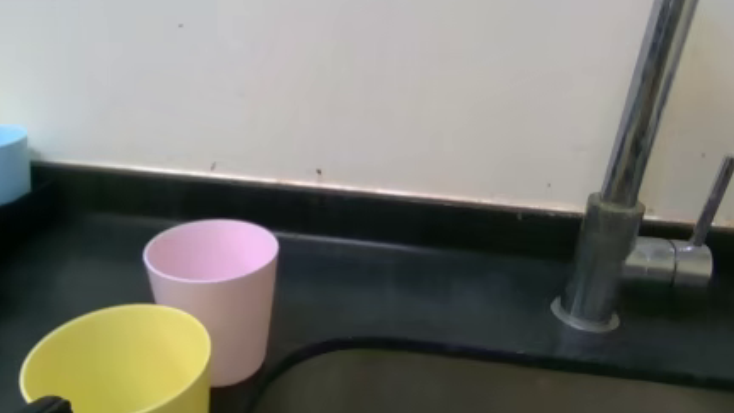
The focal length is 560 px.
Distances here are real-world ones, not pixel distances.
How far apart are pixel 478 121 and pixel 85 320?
33.8 cm

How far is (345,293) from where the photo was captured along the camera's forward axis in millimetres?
423

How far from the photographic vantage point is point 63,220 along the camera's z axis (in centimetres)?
50.7

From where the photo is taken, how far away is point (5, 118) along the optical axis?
20.18 inches

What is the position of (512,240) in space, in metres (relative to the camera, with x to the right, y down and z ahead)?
(0.126, 0.030, 0.486)

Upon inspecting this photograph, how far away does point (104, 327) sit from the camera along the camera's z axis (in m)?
0.252

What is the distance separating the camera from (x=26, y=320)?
1.208ft

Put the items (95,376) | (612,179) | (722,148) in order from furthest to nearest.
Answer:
1. (722,148)
2. (612,179)
3. (95,376)

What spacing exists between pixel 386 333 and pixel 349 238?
0.141 meters

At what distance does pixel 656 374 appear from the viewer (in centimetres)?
36.1

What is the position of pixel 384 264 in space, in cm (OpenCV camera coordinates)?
(1.5, 4.9, 46.8)

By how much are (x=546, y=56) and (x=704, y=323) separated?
0.771 feet

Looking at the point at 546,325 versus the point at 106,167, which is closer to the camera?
the point at 546,325

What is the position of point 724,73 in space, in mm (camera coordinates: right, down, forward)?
(274, -101, 440)

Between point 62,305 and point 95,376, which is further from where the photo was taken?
point 62,305

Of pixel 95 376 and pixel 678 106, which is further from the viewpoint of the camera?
pixel 678 106

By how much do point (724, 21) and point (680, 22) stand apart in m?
0.128

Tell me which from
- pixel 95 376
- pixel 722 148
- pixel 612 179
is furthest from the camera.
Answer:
pixel 722 148

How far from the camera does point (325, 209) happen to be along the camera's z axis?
496 mm

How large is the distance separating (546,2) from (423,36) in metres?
0.094

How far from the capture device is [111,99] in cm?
49.7

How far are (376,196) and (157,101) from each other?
0.693ft

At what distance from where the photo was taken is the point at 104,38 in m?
0.477
